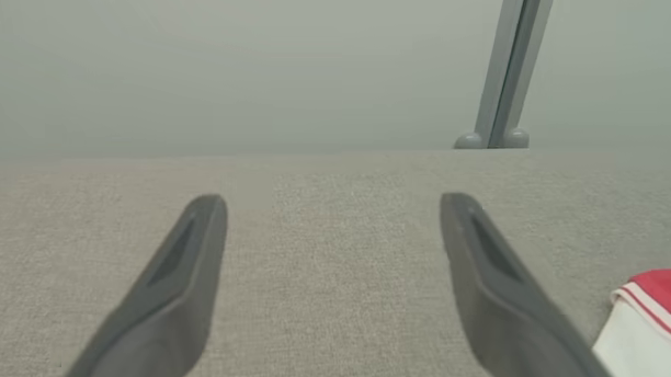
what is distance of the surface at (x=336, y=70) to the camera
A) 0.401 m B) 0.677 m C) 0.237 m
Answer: B
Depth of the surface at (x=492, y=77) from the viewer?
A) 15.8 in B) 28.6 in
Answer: B
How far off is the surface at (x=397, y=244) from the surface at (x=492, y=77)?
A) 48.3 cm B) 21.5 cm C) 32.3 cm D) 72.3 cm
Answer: A
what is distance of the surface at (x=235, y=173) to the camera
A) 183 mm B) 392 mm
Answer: B
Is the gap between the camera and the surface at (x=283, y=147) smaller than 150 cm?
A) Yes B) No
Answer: A
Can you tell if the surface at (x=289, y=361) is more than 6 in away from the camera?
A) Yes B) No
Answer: A
